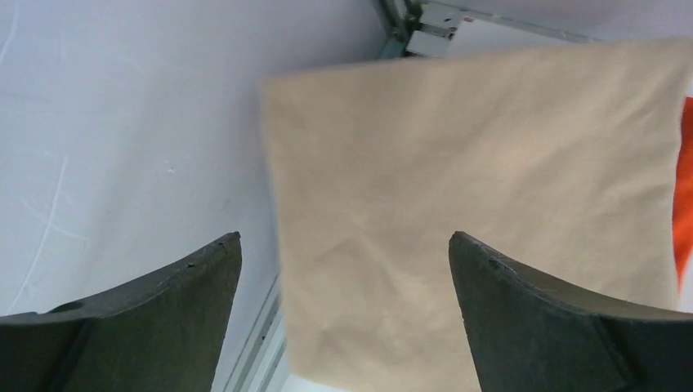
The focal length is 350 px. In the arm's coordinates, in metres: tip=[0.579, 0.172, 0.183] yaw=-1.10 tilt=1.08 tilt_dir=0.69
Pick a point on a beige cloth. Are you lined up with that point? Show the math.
Beige cloth: pixel (511, 147)
Going straight down, the gripper lands at: (408, 246)
Gap right in the picture ≈ 0.075 m
Gap up in the picture ≈ 0.067 m
Picture right, in the arm's axes = (cos(yaw), sin(yaw)) = (cos(-1.10), sin(-1.10)) = (0.454, -0.891)
Picture up, in the arm's axes = (-sin(yaw), cos(yaw)) = (0.891, 0.454)
Move = gap right × picture right + gap up × picture up = 0.075 × (0.454, -0.891) + 0.067 × (0.891, 0.454) = (0.094, -0.036) m
Goal = tip + move = (0.579, 0.172) + (0.094, -0.036) = (0.673, 0.136) m
Length of the move = √(0.094² + (-0.036)²) = 0.101 m
Lined up (within 0.02 m)? 0.101 ≥ 0.02, so no
